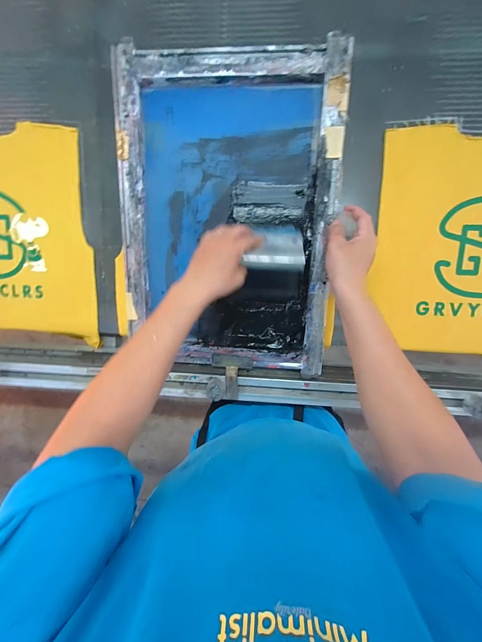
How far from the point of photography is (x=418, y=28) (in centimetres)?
45.7

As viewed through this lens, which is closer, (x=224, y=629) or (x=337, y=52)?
(x=224, y=629)

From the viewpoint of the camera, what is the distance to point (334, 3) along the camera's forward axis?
467 millimetres

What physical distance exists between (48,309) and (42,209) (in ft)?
0.703

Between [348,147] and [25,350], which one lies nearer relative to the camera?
[348,147]

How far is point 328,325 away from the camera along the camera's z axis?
1.687 feet

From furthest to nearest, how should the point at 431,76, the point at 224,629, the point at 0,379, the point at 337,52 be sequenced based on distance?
the point at 0,379 > the point at 431,76 > the point at 337,52 > the point at 224,629

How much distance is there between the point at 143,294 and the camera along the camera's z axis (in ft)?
1.744

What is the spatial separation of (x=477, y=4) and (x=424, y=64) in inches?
4.43

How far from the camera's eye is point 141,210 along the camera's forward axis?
20.01 inches

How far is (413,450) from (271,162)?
49.5cm

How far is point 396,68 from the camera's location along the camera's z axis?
0.470m

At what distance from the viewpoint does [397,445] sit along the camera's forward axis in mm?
308

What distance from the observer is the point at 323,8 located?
0.474 meters

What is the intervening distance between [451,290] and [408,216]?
0.554 ft

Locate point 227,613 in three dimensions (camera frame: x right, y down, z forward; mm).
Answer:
(-9, 195, 176)

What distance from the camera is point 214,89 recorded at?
0.474 m

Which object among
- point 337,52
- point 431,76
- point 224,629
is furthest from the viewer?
point 431,76

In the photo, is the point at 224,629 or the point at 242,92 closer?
the point at 224,629

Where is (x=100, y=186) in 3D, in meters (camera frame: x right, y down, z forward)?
(-0.290, -0.278, 0.545)

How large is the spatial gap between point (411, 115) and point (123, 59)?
0.524 meters

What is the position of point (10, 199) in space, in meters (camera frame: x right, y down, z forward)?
(-0.489, -0.258, 0.561)

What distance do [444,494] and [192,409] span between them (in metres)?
1.348
